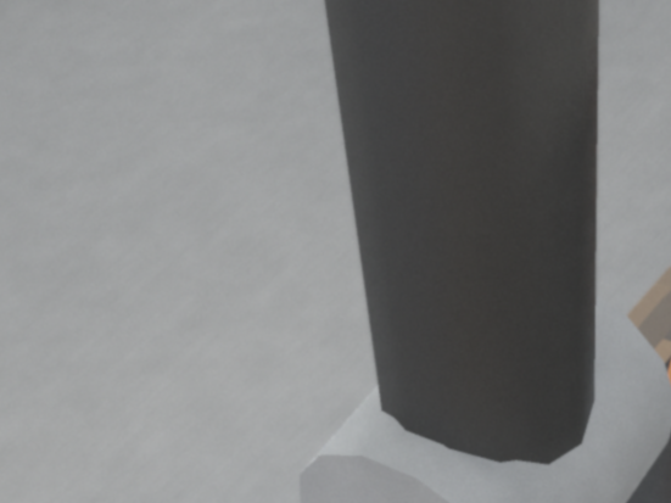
is the camera less than 1 m away from the surface at (113, 261)

No.

I'm trying to tell which is farther from the camera, the surface at (162, 182) or the surface at (122, 5).

The surface at (122, 5).

Do you think the surface at (51, 200) or the surface at (74, 492) is closer to the camera?

The surface at (74, 492).

What's the depth to the surface at (445, 186)? Use m.

About 0.36 m.

Work out how far the surface at (568, 459) is from the camera's viewpoint. Use m.

About 0.44 m.

Could you tell me how far apart the surface at (74, 492) and the surface at (51, 200) really are? Use m.

About 0.66 m.

